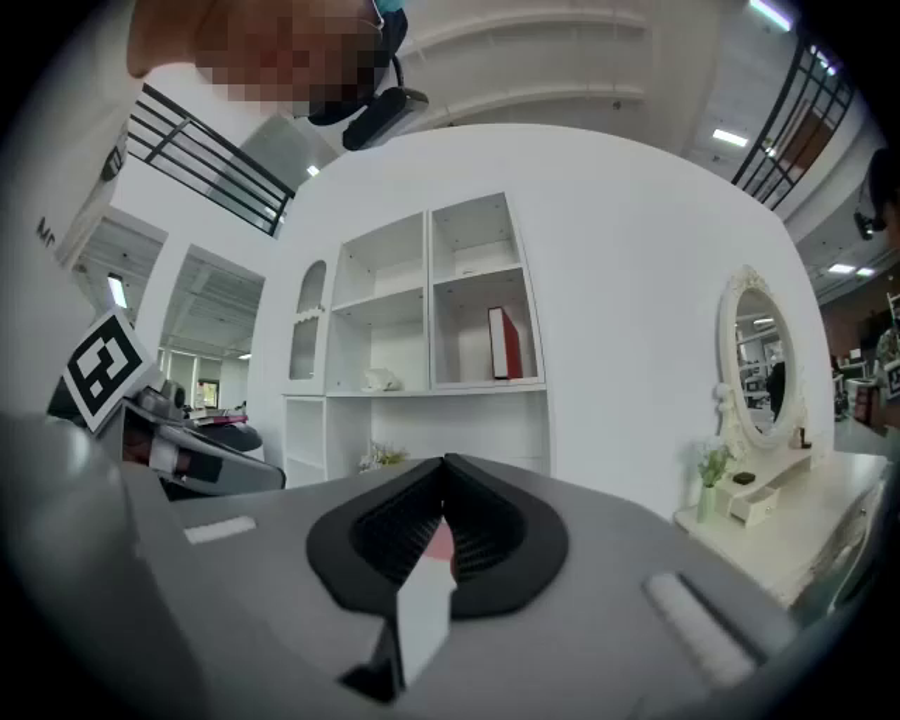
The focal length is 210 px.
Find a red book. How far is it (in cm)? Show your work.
Location: (504, 336)
Edge pixels: (501, 309), (508, 379)
Apparent size = √((508 - 501)² + (379 - 309)²) = 70 px
True size ≈ 16.8 cm
Depth = focal length · true size / apparent size = 210 · 16.8 / 70 = 50.4 cm
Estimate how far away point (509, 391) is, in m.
0.481
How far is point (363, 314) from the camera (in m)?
0.788
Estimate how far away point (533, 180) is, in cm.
80.1
